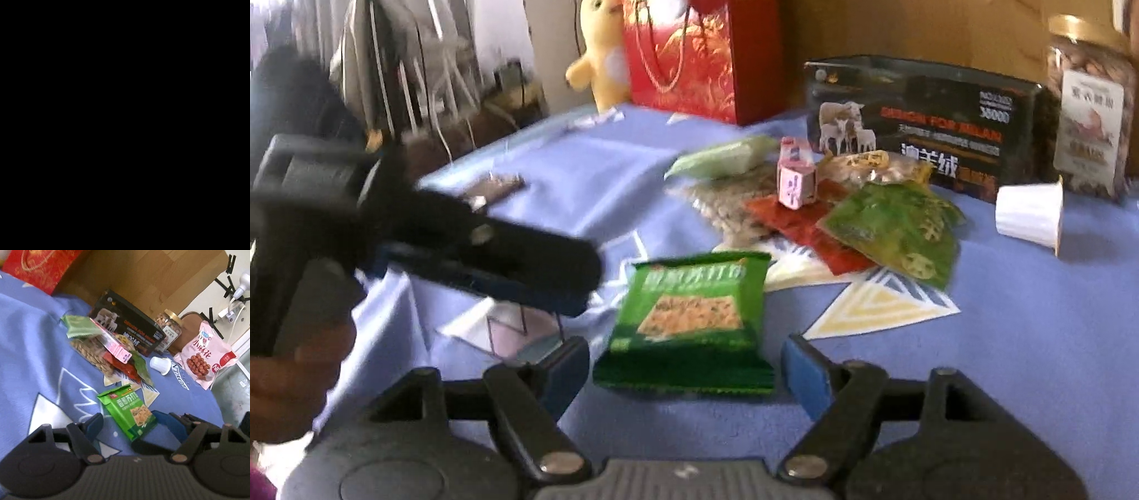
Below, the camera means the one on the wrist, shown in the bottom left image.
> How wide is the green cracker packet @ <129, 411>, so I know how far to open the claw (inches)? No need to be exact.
3 inches
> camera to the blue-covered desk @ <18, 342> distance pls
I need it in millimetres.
132 millimetres
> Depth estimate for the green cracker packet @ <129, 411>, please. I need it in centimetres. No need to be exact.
18 centimetres
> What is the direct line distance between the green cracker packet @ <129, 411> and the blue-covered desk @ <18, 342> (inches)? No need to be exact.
7 inches
